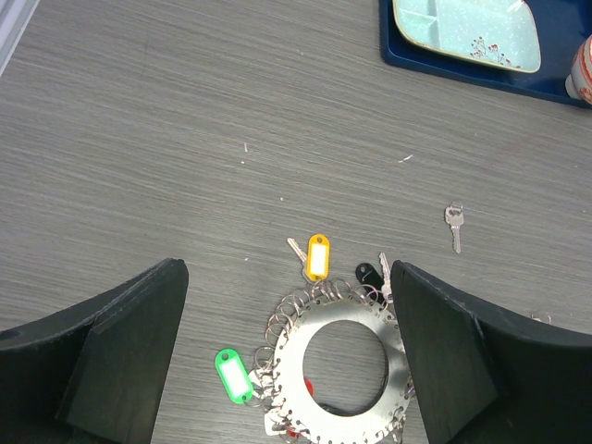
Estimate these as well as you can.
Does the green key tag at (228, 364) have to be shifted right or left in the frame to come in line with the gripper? Right.
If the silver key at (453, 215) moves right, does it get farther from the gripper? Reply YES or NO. YES.
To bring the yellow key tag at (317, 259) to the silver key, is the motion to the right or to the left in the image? Right.
